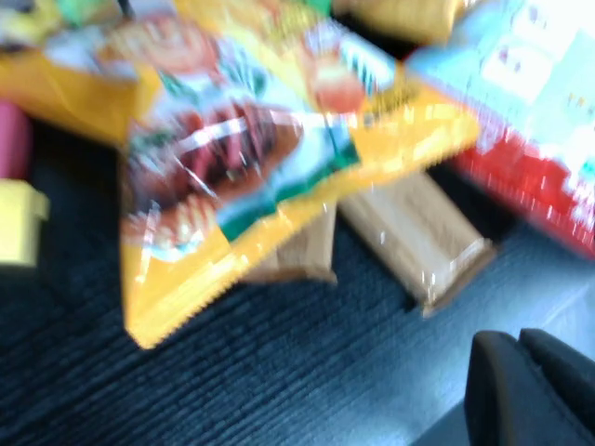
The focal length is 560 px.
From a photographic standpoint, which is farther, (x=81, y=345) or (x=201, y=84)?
(x=81, y=345)

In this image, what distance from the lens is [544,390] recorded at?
0.284ft

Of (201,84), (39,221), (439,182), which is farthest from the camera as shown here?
(439,182)

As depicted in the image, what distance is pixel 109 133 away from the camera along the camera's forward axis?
0.248 metres

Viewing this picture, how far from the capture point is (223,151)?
0.699 feet

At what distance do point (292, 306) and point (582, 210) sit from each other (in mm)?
172

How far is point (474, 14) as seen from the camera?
0.353 m

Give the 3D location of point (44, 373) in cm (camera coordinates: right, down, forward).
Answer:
(-12.0, 6.9, 27.2)

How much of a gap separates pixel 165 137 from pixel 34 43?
0.267 feet

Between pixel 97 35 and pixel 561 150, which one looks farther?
pixel 561 150

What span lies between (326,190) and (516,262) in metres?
0.181

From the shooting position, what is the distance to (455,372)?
337 millimetres

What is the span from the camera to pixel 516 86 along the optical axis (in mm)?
332

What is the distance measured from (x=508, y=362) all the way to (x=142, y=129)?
0.152 meters

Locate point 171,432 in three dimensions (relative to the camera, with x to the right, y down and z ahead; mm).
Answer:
(-61, 102, 284)

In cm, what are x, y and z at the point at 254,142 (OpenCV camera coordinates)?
(-1.5, -3.4, 21.8)

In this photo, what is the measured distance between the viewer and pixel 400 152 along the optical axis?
249 mm

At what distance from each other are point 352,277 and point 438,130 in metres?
0.107

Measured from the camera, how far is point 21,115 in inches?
10.55

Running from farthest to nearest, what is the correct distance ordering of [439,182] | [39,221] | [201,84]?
[439,182], [39,221], [201,84]

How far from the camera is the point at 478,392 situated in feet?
0.348

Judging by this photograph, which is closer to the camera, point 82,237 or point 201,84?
point 201,84

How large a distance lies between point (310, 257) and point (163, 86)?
0.127 metres
